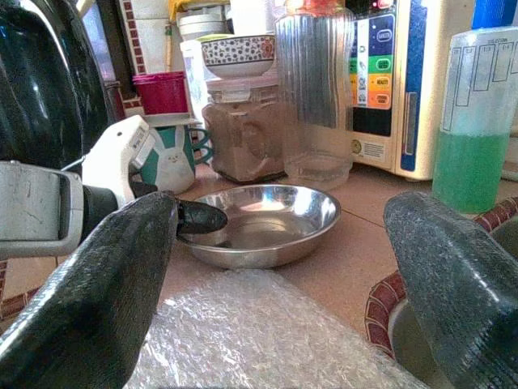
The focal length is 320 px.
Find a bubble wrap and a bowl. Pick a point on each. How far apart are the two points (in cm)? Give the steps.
Bubble wrap: pixel (245, 330), depth: about 19.7 cm
Bowl: pixel (232, 57), depth: about 40.4 cm
Difference across the image: about 25.3 cm
Depth difference = 40.4 - 19.7 = 20.7 cm
Total distance = sqrt(difference across the image^2 + depth difference^2) = sqrt(25.3^2 + 20.7^2) = 32.7 cm
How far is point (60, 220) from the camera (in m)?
0.204
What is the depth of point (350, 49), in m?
0.383
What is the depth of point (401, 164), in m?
0.382
